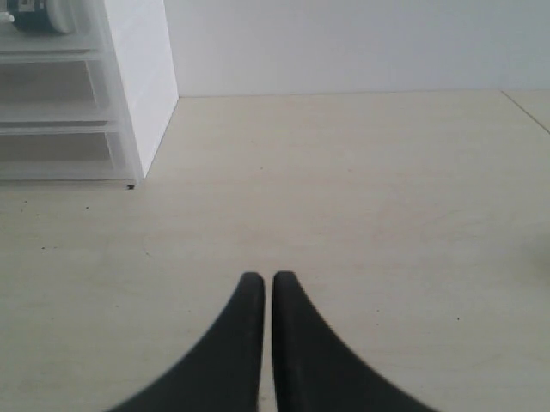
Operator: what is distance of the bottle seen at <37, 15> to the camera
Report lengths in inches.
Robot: 15.0 inches, roughly.
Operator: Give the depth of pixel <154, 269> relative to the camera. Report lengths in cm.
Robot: Estimated at 37.3 centimetres.
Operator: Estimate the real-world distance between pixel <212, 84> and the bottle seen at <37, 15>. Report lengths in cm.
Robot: About 31.0 centimetres.
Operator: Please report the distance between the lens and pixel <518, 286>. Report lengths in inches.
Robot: 13.8 inches or so.
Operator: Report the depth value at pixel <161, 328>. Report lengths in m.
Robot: About 0.323 metres from the camera.
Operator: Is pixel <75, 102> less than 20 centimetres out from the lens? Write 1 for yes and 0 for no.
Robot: 0
